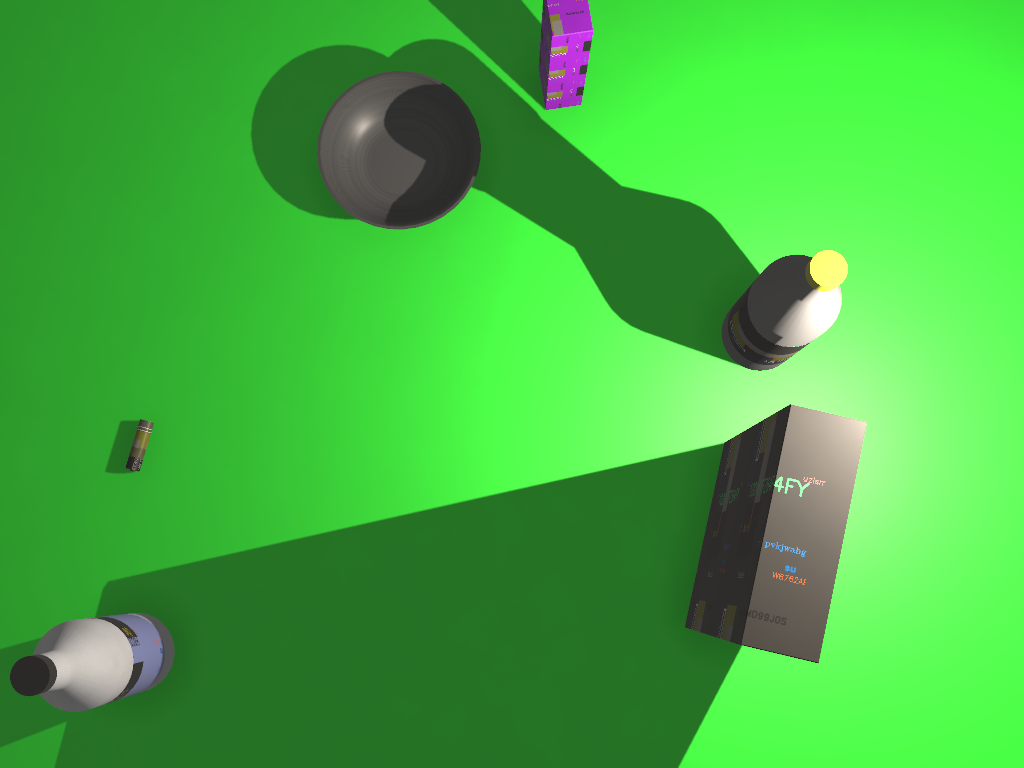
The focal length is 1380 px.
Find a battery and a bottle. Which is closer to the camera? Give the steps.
Battery: at (139, 445), depth ≈ 135.6 cm
Bottle: at (96, 661), depth ≈ 113.1 cm
Comparison: 113.1 < 135.6
Closer: bottle
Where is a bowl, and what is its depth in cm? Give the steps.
Pixel: (399, 150)
Opposite edges: (317, 150), (480, 150)
Size in pixels = 480 − 317 = 163 px
Real size ≈ 16.1 cm
Distance from the camera = focal length × real size ÷ size in pixels = 1380 × 16.1 ÷ 163 = 136.3 cm
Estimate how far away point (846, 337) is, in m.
1.39
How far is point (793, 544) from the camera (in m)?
1.04
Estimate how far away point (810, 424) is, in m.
1.05
